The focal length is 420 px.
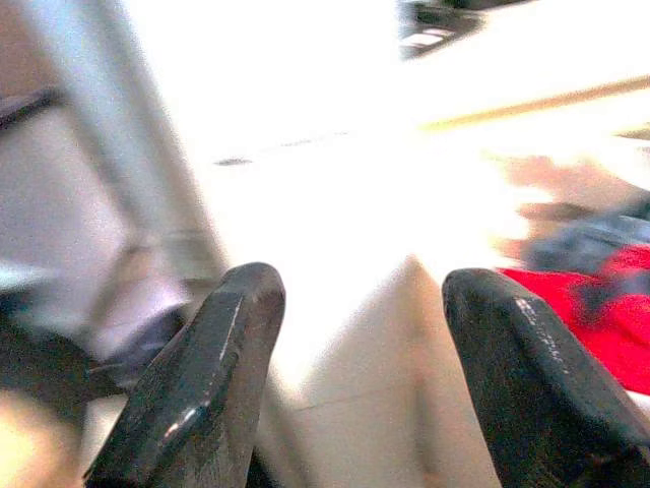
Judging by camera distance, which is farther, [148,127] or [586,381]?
[148,127]

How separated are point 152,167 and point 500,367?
25.9cm

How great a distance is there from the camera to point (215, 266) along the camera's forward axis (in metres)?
0.323

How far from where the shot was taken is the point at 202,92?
0.810 feet

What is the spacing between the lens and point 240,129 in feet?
0.872

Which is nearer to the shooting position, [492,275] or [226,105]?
[492,275]

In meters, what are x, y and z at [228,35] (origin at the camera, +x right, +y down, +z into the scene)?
(-0.058, -0.123, 0.237)

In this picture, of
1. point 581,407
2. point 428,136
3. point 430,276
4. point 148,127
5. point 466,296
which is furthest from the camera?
point 428,136

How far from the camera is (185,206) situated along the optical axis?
11.30 inches

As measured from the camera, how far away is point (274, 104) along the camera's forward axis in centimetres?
26.5

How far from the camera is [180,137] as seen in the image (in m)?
0.257

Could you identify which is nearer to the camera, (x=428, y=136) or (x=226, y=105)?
(x=226, y=105)

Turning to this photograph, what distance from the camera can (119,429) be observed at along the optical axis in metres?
0.057

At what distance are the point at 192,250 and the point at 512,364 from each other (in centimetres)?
29.0

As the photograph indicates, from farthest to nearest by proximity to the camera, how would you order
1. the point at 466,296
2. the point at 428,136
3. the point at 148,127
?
the point at 428,136, the point at 148,127, the point at 466,296

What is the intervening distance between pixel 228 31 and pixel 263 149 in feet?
0.245

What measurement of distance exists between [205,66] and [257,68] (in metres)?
0.031

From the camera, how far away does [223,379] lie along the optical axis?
61 millimetres

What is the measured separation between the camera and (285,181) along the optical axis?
29.6 centimetres

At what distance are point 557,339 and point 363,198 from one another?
0.266 meters

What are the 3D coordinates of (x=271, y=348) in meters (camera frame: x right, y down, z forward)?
(-0.012, 0.022, 0.089)

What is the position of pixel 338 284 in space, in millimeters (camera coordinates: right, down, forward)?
(10, 35, 364)

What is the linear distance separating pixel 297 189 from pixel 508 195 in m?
0.342
